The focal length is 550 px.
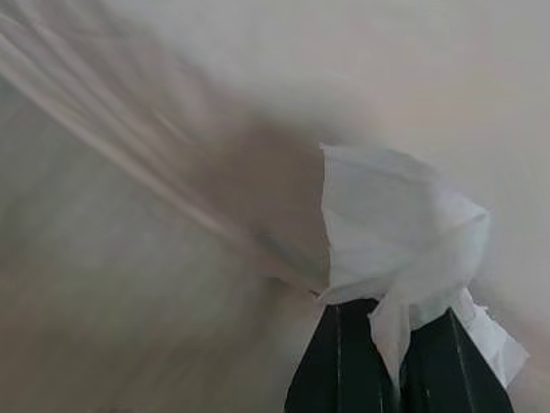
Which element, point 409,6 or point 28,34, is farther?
point 28,34

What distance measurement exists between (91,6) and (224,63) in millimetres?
66

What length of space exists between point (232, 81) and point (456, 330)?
0.166 m

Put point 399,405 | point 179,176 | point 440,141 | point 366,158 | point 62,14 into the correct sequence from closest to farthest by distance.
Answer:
point 399,405, point 366,158, point 440,141, point 62,14, point 179,176

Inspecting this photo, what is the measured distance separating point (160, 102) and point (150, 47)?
25 millimetres

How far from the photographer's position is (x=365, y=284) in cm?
8.5

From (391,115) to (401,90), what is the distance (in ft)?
0.039

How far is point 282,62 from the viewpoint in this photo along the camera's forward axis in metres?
0.218

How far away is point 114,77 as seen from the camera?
0.840 feet

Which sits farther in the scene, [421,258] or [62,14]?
[62,14]

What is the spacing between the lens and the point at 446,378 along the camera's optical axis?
0.070 metres

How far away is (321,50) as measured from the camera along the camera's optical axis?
21.8 cm

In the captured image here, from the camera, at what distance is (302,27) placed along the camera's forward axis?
0.726 feet

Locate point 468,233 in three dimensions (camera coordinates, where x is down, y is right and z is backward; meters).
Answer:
(0.004, 0.030, -0.080)

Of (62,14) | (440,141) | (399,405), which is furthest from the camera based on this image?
(62,14)

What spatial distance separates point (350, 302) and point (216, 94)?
15.6cm

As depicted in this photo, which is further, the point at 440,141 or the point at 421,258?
the point at 440,141

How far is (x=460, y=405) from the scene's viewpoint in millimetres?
67

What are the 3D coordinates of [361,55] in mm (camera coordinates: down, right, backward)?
(-61, 36, -217)

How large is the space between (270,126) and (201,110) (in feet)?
0.109

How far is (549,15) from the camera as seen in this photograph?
0.218 m

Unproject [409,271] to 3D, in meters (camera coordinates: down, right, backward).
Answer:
(0.010, 0.020, -0.079)

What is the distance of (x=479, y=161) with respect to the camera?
203mm
